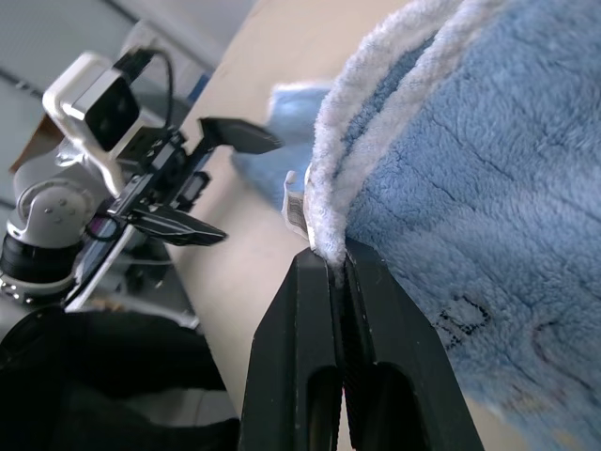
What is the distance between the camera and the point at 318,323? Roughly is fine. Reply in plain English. The estimated depth of the point at 318,323 from the camera is 0.07 m.
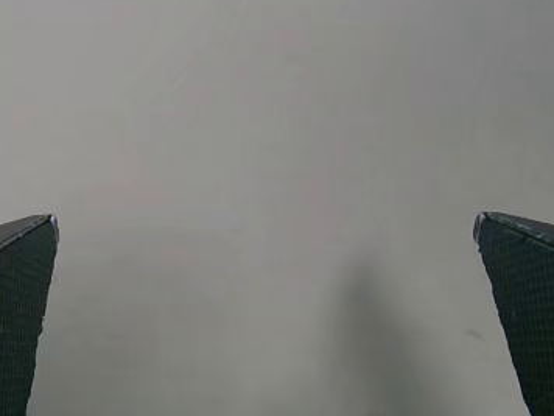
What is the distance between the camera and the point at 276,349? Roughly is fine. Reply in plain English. The estimated depth of the point at 276,349 from the camera is 0.13 m.
